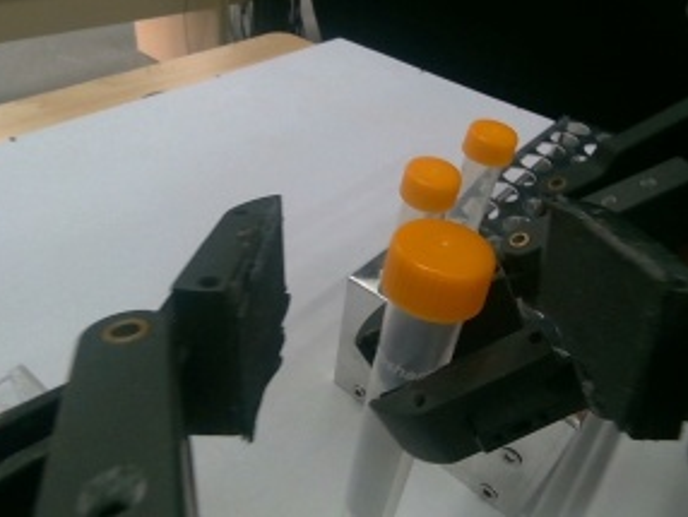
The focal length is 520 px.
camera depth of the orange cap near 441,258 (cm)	10.1
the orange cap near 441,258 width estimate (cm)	2.0
